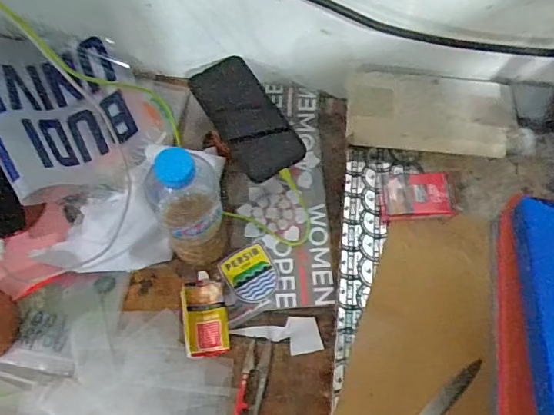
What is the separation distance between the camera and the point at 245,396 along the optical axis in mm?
539

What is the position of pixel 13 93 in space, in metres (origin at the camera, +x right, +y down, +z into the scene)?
(-0.325, -0.141, 0.599)

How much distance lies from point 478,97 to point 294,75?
0.24 meters

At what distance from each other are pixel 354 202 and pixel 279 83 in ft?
0.70

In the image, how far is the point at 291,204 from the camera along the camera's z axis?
0.63 metres

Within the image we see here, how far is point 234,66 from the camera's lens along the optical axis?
64.3 centimetres

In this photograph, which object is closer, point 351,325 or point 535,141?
point 351,325

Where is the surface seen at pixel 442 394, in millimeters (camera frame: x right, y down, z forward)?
(169, 191, 494)

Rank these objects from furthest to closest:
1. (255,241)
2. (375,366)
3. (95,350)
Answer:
(255,241), (95,350), (375,366)

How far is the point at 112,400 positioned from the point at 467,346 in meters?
0.40

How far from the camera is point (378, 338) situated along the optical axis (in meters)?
0.52

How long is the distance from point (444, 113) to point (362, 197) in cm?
14.3

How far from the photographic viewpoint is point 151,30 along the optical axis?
636 mm

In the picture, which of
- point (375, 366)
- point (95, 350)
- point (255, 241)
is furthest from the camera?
point (255, 241)

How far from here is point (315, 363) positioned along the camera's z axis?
560 mm

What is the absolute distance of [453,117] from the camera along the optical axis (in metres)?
0.59

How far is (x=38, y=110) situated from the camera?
0.61 metres

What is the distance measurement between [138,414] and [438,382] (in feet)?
1.07

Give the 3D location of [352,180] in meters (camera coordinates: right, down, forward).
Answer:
(0.092, -0.032, 0.592)

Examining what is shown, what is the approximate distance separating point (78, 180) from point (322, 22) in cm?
36.5

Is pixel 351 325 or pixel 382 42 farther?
pixel 382 42

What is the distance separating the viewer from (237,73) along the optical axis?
2.100 ft

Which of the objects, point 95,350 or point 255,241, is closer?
point 95,350
